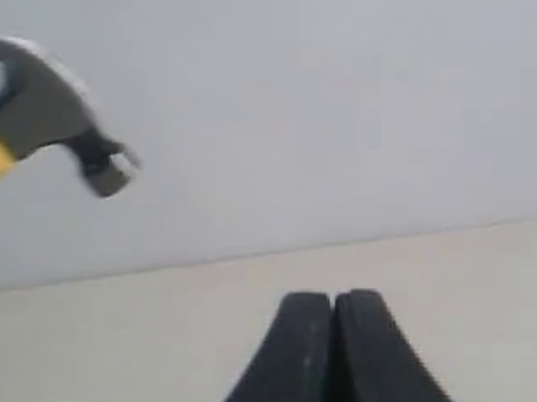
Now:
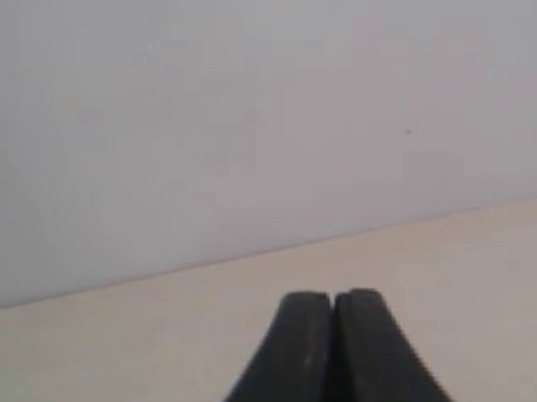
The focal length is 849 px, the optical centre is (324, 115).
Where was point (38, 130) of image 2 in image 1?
[174, 107]
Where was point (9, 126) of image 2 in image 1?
[147, 103]
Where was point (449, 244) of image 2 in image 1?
out of view
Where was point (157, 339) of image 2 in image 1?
hidden
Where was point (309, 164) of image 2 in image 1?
[435, 154]
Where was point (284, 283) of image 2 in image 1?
[404, 272]
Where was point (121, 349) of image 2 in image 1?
[243, 324]
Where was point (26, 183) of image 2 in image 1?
[160, 158]
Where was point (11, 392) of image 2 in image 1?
[139, 357]
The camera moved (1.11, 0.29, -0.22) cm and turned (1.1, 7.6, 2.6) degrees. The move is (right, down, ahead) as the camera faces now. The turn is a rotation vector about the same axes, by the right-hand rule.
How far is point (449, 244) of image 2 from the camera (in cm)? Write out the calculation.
In image 1: out of view, so can't triangulate
Depth by eye ≈ 63.5 cm
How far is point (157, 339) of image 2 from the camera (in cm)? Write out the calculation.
In image 1: hidden, so can't triangulate
Depth by eye ≈ 58.6 cm
